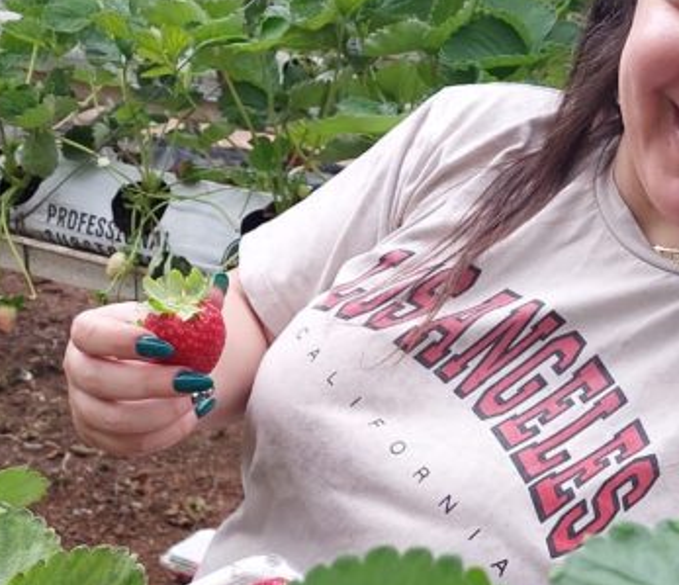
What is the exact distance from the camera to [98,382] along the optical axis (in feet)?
3.71

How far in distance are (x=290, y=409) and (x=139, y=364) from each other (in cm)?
13

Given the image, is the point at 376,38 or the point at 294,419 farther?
the point at 376,38

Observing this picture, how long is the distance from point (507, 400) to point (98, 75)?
1.34m

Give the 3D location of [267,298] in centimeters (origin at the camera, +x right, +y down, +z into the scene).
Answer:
(-6, 0, 135)

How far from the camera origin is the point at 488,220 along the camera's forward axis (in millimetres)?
1226

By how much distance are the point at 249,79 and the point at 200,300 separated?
1.11 metres

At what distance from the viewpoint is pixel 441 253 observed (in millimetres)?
1234

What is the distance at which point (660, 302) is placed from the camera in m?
1.15

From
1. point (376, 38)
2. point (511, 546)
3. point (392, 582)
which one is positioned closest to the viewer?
point (392, 582)

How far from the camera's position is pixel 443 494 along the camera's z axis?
1.09 metres

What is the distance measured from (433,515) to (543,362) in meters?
0.14

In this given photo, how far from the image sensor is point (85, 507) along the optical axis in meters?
2.31

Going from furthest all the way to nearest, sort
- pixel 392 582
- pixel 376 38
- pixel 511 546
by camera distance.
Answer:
pixel 376 38 > pixel 511 546 > pixel 392 582

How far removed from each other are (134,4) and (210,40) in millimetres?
425

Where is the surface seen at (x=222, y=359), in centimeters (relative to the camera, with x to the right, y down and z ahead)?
(-9, 5, 129)

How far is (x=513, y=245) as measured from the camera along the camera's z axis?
3.99 ft

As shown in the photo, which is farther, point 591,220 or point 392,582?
point 591,220

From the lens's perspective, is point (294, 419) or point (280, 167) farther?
point (280, 167)

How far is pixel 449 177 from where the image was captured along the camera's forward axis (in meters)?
1.31

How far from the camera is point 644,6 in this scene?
3.51 feet

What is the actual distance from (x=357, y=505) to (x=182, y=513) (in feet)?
4.02

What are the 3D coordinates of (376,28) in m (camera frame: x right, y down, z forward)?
(0.05, -0.35, 2.16)
